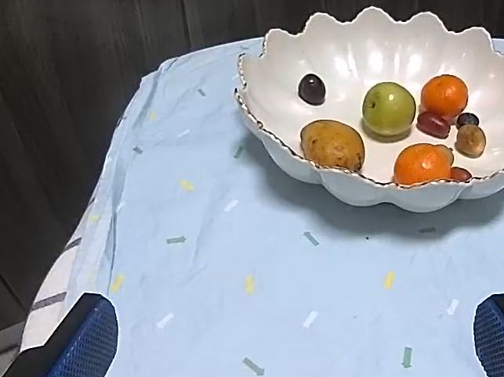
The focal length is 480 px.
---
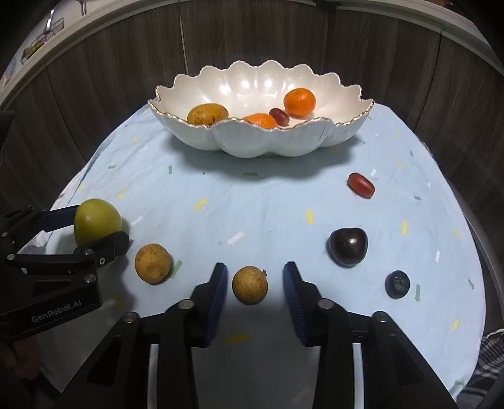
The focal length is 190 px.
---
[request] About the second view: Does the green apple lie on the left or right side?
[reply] Left.
